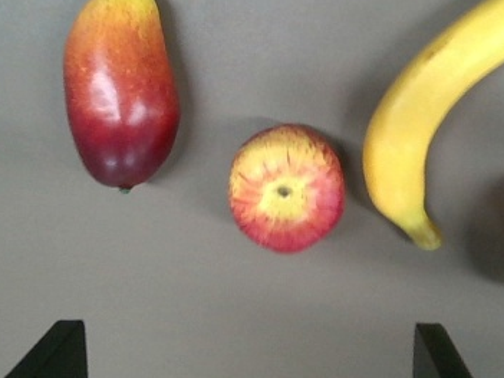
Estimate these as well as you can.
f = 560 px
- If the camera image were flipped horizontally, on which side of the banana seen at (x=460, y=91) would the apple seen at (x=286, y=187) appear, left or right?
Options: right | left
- right
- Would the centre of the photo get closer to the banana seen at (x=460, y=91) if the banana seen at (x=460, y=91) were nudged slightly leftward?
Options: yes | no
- yes
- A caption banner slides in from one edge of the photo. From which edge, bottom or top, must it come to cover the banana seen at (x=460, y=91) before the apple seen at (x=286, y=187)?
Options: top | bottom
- top
